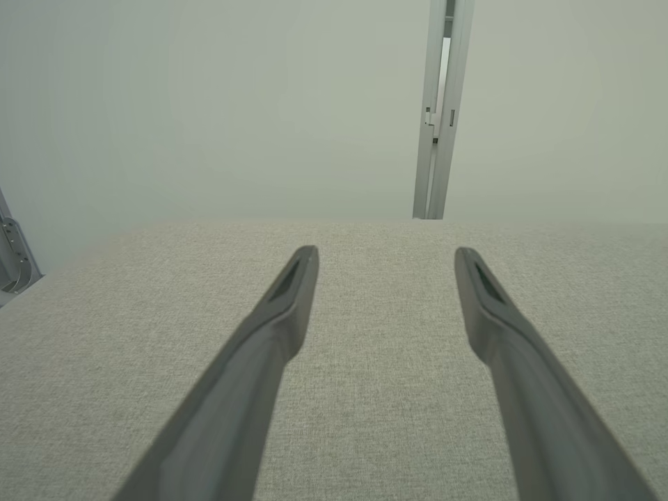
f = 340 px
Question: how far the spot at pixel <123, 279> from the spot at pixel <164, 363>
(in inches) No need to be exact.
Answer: About 6in

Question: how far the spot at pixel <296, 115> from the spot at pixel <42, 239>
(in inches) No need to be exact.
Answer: About 29in

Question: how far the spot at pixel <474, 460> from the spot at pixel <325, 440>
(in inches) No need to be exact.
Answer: About 4in

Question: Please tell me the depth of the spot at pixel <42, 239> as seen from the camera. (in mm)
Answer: About 926mm

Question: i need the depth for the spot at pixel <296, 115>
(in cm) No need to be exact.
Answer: About 74cm

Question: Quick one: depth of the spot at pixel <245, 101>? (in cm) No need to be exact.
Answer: About 73cm

